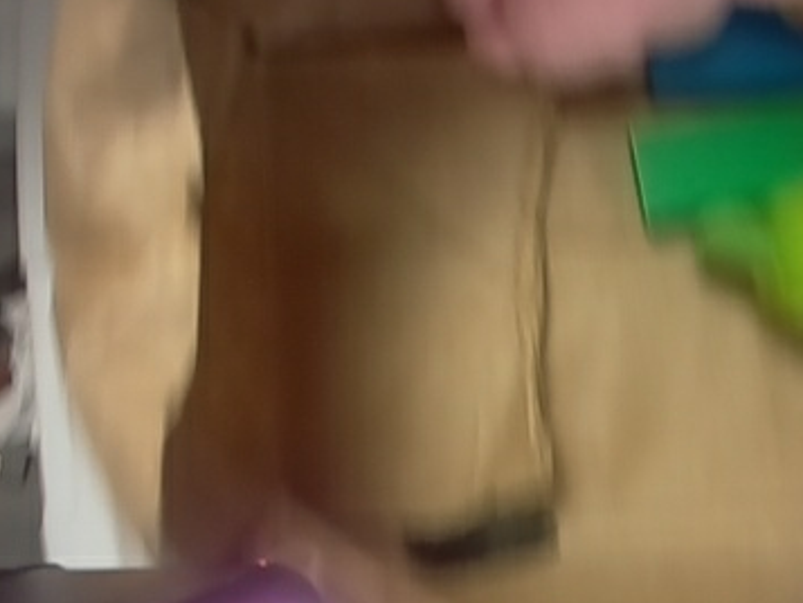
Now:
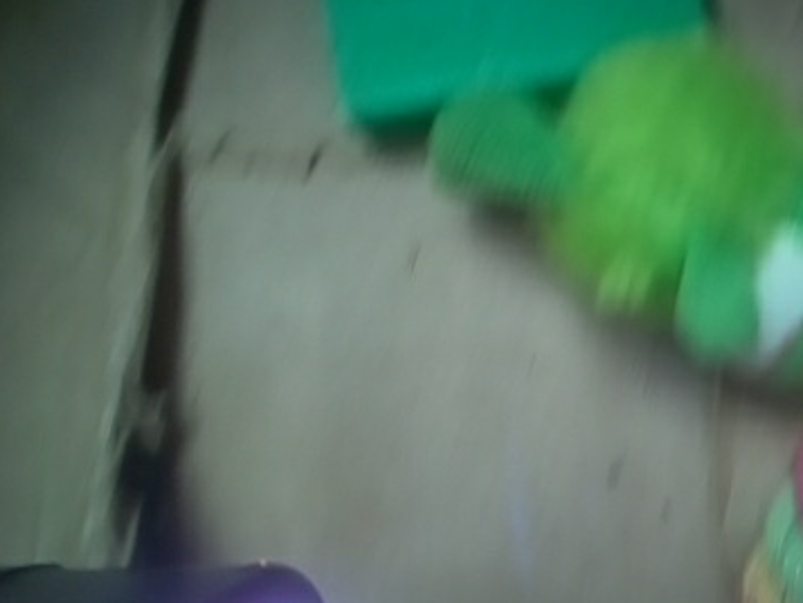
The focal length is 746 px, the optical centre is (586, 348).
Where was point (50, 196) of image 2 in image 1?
[475, 256]
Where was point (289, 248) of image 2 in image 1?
[603, 284]
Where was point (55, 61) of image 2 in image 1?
[474, 182]
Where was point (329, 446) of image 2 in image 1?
[625, 389]
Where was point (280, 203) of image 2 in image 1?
[598, 260]
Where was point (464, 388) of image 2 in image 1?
[695, 359]
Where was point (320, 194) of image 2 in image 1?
[619, 256]
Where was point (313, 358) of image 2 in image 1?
[617, 343]
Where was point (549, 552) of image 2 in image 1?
[741, 448]
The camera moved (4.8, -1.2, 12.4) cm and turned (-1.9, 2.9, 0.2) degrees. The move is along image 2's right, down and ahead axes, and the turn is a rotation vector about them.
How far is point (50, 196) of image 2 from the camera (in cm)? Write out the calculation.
Match in image 1: (475, 256)
Lens distortion: too large to triangulate
Estimated depth ~ 13.3 cm
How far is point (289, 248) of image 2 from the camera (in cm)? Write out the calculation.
Match in image 1: (603, 284)
Lens distortion: small
With the camera's turn undone = (603, 284) rotated by (1.9, -2.9, -0.2) degrees = (565, 259)
Parallax in x = 565 - 289 = 276 px
Pixels from centre = 565 - 586 = -21 px
Depth = (focal length * move right - pixels from centre * move ahead) / parallax = (746 * 4.8 - (-21) * 12.4) / 276 = (3580.8 - (-260.4)) / 276 = 3841.2 / 276 = 13.9 cm
